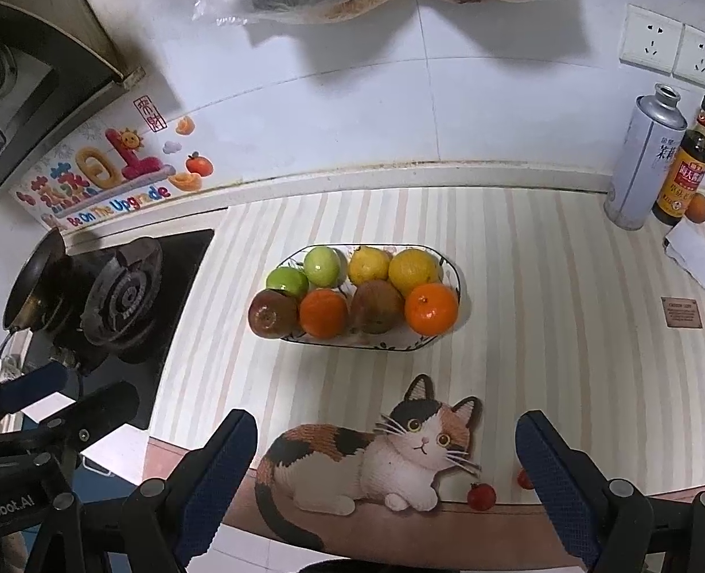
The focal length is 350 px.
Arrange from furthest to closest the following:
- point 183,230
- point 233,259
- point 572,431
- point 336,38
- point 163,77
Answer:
point 183,230
point 233,259
point 163,77
point 336,38
point 572,431

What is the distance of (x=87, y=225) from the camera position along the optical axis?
2.771ft

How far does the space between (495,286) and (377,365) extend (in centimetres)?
19.3

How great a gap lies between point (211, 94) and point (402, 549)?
0.684m

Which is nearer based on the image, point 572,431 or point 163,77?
point 572,431

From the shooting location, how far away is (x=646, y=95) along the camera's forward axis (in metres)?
0.316

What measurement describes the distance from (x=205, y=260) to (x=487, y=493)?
60.0 centimetres

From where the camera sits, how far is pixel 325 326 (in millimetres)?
439

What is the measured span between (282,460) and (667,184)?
0.702m

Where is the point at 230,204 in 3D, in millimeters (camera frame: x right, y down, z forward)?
(-256, -173, 699)

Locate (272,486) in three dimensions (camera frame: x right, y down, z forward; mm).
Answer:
(-108, 250, 392)

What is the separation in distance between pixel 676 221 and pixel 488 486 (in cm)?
53.0

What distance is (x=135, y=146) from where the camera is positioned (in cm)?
58.2

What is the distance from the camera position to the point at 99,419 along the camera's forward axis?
0.357 ft

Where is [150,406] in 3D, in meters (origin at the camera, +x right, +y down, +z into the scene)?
(-0.346, 0.191, 0.503)

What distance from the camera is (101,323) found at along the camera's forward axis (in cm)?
60.8

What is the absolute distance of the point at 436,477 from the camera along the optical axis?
351 mm

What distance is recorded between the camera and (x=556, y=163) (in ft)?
1.596

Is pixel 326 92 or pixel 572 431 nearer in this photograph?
pixel 572 431

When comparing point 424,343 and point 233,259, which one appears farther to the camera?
point 233,259

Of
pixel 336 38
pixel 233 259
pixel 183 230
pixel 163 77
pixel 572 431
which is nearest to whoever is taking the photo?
pixel 572 431

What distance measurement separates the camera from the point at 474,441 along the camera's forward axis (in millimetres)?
361

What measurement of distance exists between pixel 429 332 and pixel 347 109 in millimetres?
348
